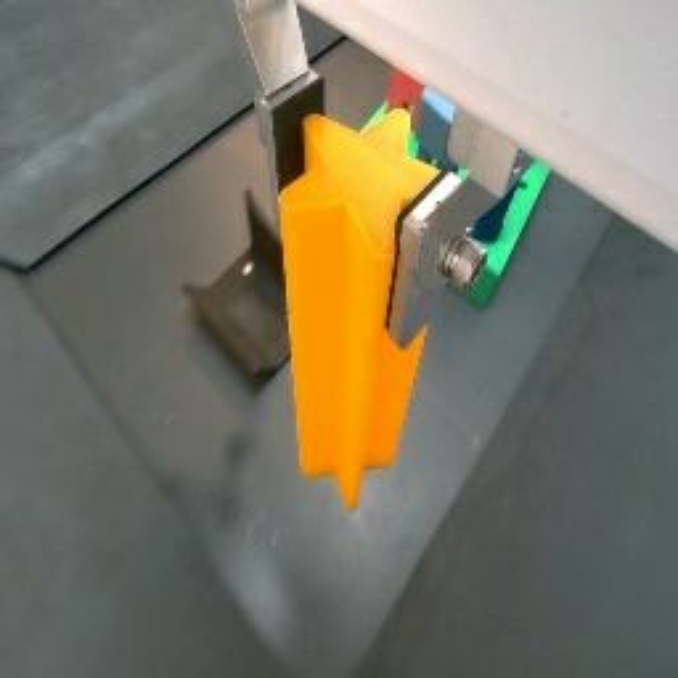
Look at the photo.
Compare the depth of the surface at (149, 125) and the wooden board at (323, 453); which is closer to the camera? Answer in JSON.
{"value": null}
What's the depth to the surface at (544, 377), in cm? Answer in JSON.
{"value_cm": 44.5}
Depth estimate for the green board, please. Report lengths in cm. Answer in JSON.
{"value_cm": 50.1}
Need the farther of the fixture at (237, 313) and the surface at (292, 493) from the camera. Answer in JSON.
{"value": "fixture at (237, 313)"}
